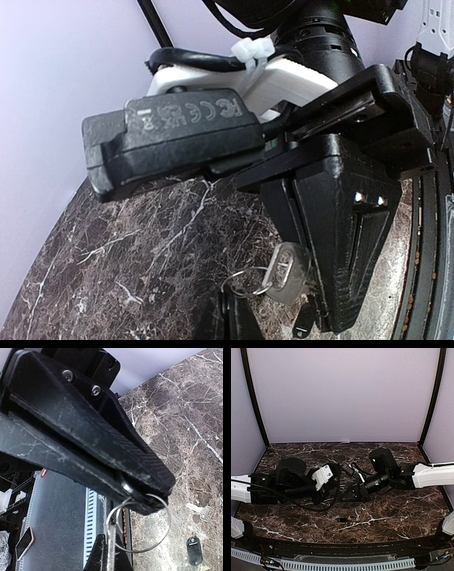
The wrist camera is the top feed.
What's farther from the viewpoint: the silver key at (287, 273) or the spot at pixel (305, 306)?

The spot at pixel (305, 306)

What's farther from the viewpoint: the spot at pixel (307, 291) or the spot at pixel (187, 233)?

The spot at pixel (187, 233)

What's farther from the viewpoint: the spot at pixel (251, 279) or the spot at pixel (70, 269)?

The spot at pixel (70, 269)

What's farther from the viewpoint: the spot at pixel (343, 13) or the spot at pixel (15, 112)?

The spot at pixel (15, 112)

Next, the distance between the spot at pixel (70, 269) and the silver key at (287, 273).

~49.1cm

